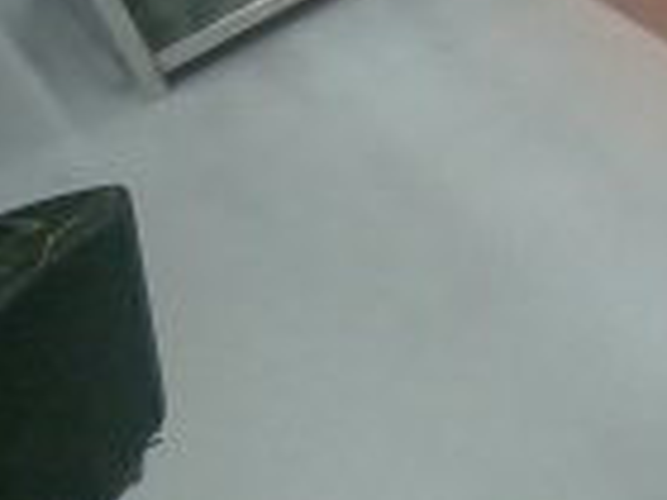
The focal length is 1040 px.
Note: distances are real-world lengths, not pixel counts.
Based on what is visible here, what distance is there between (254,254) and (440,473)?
0.083 meters

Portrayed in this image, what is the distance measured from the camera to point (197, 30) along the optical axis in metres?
0.319

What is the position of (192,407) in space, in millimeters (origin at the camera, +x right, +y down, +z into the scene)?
(-29, 34, 242)

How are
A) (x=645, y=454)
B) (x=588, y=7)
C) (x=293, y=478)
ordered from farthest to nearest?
(x=588, y=7)
(x=293, y=478)
(x=645, y=454)

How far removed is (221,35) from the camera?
32.2 centimetres

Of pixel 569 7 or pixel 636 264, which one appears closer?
pixel 636 264

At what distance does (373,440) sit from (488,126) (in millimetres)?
97

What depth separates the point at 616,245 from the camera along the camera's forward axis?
9.34 inches

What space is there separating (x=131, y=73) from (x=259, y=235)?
8.0 centimetres

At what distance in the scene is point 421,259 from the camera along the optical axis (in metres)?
0.252

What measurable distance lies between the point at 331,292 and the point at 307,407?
1.24 inches

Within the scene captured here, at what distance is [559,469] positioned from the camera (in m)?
0.203

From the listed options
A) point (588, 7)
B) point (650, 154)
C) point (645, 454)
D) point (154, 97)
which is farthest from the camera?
point (154, 97)

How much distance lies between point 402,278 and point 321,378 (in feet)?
0.102

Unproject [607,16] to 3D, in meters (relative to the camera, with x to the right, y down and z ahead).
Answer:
(0.080, -0.069, 0.295)

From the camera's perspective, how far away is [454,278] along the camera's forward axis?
0.244 metres

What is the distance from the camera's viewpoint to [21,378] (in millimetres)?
77

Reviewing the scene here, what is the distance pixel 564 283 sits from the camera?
9.22 inches

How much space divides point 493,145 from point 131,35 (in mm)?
108

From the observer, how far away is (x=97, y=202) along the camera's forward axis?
87 millimetres

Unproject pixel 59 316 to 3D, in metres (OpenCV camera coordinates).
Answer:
(-0.019, 0.005, 0.080)

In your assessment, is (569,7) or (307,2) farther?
(307,2)
